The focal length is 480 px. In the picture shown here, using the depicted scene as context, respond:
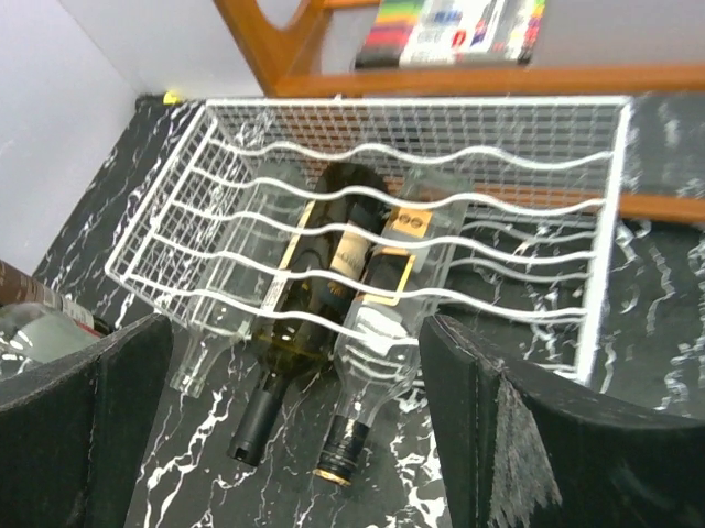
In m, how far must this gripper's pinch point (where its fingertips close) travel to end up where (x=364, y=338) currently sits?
0.220

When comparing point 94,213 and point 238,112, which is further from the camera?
point 94,213

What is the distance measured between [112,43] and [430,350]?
0.814 metres

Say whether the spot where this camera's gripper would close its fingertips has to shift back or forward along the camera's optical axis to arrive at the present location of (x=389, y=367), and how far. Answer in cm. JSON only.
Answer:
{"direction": "forward", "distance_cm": 21.9}

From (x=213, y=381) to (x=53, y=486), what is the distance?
1.383ft

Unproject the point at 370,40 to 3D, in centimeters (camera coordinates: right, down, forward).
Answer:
(1.5, -19.5, 41.8)

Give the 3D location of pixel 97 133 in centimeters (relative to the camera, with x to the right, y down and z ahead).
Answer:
(-42.4, -21.7, 76.7)

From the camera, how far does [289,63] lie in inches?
17.42

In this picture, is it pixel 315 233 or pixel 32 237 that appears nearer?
pixel 315 233

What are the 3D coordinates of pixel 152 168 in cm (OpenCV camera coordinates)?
(-29.9, -14.2, 69.6)

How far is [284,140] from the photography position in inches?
18.71

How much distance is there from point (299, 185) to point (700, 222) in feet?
1.219

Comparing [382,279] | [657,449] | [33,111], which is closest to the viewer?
[657,449]

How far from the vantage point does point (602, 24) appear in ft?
1.202

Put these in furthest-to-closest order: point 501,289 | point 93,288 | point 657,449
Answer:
point 93,288 > point 501,289 > point 657,449

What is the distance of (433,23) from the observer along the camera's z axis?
401 millimetres

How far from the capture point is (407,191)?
0.435 m

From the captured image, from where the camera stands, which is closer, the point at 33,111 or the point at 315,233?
the point at 315,233

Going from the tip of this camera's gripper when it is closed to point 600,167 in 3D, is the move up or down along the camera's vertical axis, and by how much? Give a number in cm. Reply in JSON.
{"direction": "up", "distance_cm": 8.7}

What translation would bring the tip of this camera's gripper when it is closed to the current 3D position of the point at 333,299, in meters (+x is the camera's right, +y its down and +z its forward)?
(0.000, 0.012, 0.266)

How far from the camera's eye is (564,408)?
7.4 centimetres

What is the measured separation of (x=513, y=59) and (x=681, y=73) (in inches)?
4.09

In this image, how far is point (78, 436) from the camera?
0.286 ft

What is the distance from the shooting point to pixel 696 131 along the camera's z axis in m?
0.467

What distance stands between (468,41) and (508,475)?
36.6 centimetres

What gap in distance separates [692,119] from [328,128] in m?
0.348

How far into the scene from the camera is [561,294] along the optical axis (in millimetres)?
425
